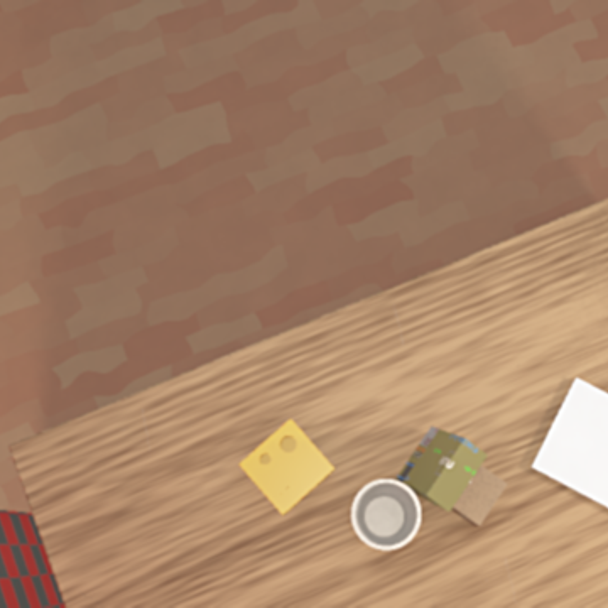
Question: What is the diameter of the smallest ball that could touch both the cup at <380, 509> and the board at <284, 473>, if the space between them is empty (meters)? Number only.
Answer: 0.047

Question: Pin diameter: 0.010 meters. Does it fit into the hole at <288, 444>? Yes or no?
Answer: yes

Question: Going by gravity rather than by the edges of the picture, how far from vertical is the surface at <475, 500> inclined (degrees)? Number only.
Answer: 90

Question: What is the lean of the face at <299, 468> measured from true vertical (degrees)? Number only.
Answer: 90

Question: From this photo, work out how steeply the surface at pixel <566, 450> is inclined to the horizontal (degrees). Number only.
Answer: 0

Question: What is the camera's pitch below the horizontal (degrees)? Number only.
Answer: 78

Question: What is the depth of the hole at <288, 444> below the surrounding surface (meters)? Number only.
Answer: 0.012

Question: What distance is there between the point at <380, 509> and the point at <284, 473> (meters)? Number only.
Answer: 0.110

